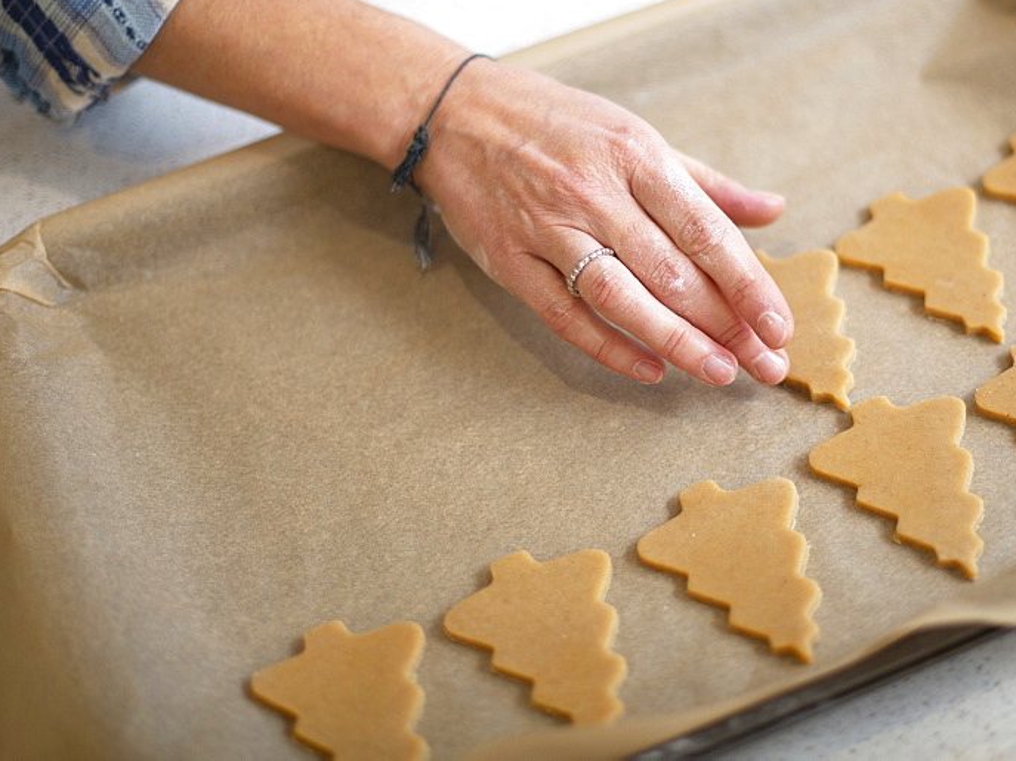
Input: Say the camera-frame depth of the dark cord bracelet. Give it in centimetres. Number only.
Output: 66
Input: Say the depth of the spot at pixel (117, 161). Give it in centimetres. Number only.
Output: 74
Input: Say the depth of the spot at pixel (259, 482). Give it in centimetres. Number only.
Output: 61
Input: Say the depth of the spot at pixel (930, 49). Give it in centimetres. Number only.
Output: 73
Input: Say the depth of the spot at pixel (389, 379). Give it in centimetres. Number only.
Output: 64
